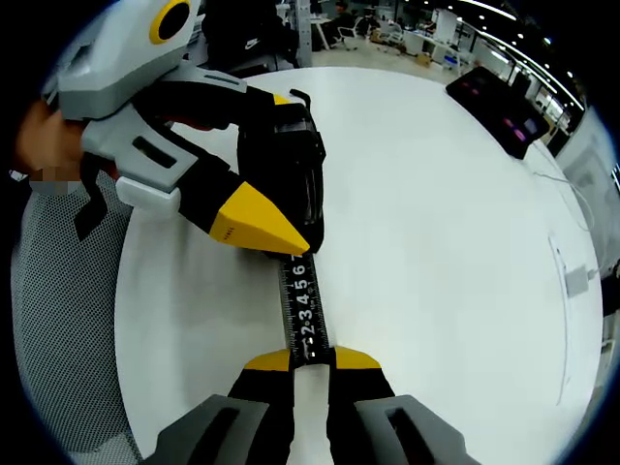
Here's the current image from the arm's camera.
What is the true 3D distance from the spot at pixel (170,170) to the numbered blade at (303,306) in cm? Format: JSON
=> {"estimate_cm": 10.1}
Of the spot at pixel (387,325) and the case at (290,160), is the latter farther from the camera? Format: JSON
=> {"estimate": false}
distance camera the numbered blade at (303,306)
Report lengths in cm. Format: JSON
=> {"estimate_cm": 11.6}
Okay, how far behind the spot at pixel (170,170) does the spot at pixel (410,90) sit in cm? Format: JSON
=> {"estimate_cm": 18.8}
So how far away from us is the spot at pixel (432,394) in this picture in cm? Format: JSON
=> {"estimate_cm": 10.5}
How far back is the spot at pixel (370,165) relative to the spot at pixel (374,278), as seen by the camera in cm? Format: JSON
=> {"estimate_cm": 4.0}
